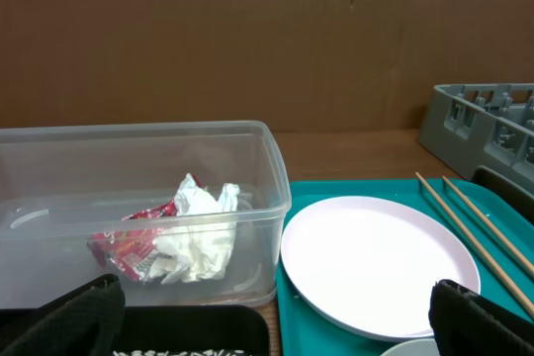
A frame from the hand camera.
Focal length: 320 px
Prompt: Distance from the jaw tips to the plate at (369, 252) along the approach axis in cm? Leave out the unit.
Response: 19.6

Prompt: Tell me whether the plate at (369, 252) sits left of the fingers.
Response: No.

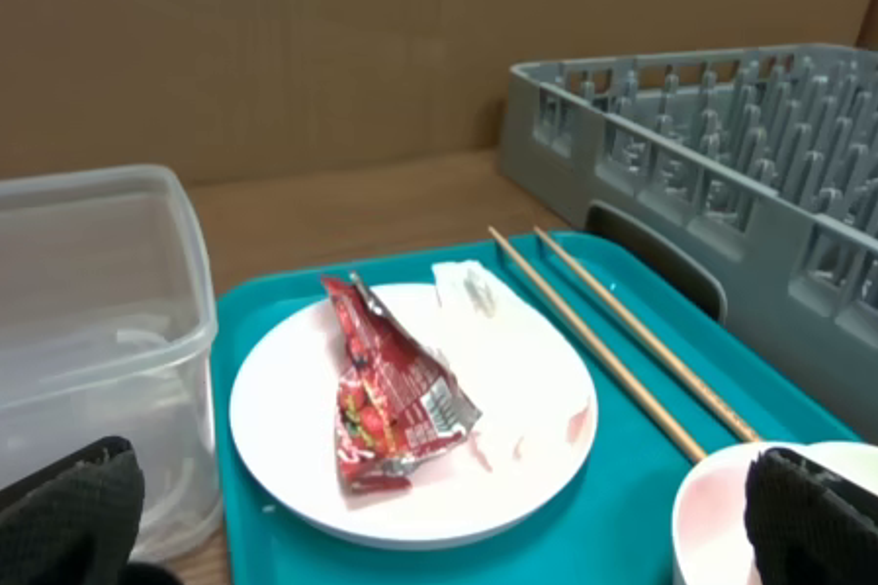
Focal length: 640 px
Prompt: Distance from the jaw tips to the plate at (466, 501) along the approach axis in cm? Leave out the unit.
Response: 13.7

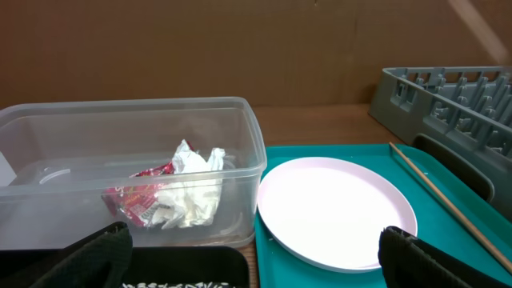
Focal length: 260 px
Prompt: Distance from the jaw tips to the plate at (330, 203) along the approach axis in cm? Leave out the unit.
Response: 19.7

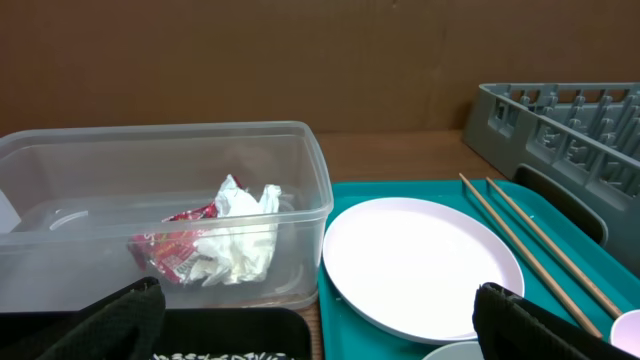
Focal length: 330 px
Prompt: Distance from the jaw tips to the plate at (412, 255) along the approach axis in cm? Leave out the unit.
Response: 19.5

